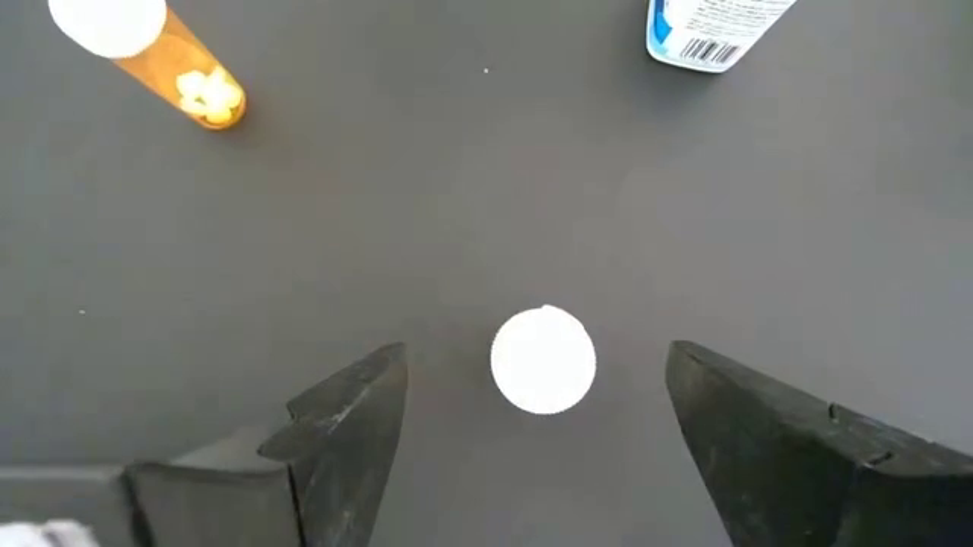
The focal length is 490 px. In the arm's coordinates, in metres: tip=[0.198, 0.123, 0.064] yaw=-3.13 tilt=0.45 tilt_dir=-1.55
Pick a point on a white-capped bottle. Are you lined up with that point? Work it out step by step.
White-capped bottle: at (543, 360)
Going straight down, the gripper lands at: (529, 353)
Gap right in the picture ≈ 0.003 m
Gap up in the picture ≈ -0.002 m
Picture right, in the arm's axes = (cos(yaw), sin(yaw)) = (cos(-3.13), sin(-3.13)) = (-1.000, -0.012)
Picture up, in the arm's axes = (-sin(yaw), cos(yaw)) = (0.012, -1.000)
Move = gap right · picture right + gap up · picture up = 0.003 · (-1.000, -0.012) + (-0.002) · (0.012, -1.000) = (-0.003, 0.002) m
New position = tip + move = (0.198, 0.123) + (-0.003, 0.002) = (0.195, 0.125) m
Length of the move = √((-0.003)² + 0.002²) = 0.004 m
Lined up (within 0.02 m)? 0.004 < 0.02, so yes
